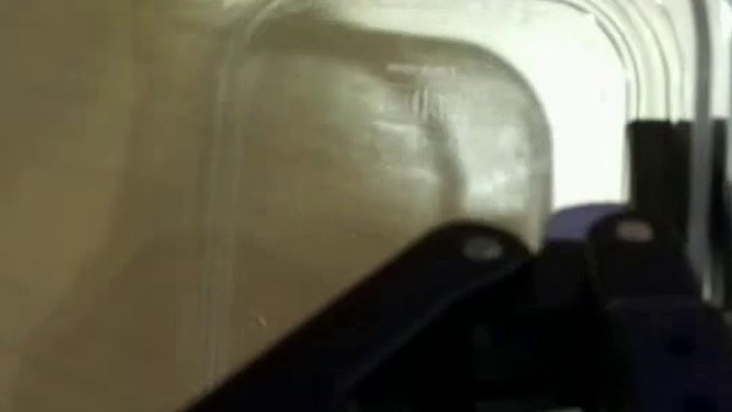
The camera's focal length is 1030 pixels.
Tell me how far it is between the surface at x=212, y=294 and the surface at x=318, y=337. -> Approximately 0.174 m
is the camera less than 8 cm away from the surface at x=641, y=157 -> No
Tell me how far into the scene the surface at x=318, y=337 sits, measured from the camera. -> Approximately 0.107 m
